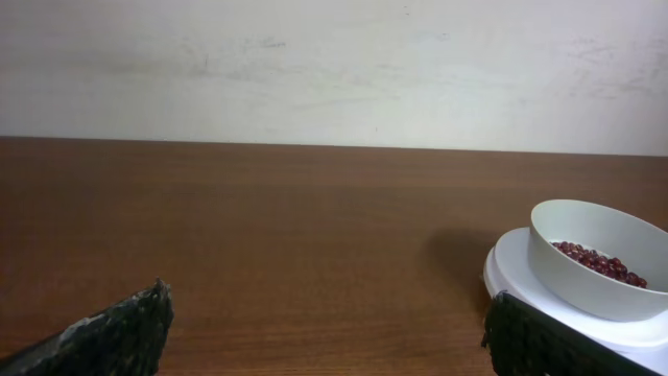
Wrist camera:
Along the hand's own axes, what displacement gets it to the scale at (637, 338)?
right 0.230 meters, down 0.142 meters, forward 0.108 meters
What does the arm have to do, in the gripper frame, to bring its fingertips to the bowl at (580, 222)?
right 0.243 meters, down 0.104 meters, forward 0.212 meters
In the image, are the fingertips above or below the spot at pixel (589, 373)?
above
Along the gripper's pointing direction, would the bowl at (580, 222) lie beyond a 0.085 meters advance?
yes
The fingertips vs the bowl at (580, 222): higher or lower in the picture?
lower
